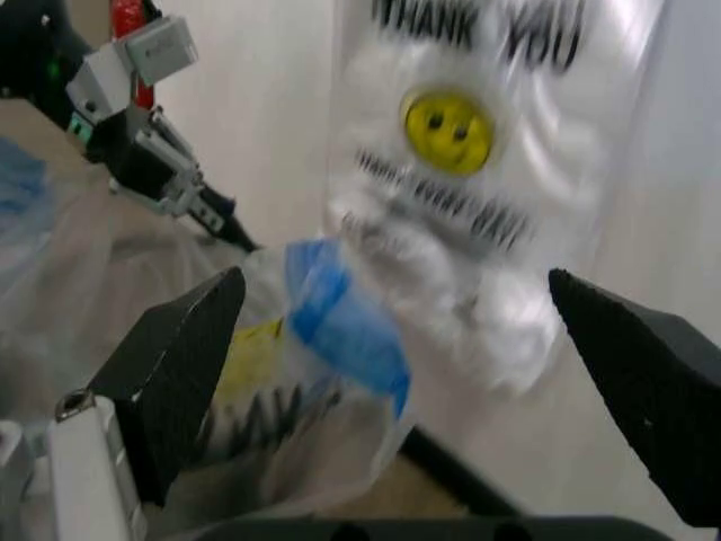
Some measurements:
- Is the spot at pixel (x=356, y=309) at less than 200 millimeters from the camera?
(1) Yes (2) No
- (2) No
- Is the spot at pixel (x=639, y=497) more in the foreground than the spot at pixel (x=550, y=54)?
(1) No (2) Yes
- (1) No
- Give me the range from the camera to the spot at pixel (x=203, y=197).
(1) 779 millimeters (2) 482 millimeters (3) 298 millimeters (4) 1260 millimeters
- (3) 298 millimeters
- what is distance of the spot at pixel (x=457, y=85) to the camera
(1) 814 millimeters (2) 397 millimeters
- (2) 397 millimeters
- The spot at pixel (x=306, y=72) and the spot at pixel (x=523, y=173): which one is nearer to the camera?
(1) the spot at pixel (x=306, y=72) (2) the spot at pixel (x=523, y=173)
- (2) the spot at pixel (x=523, y=173)
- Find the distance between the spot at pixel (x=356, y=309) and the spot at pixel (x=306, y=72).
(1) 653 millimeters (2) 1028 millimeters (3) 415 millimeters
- (3) 415 millimeters
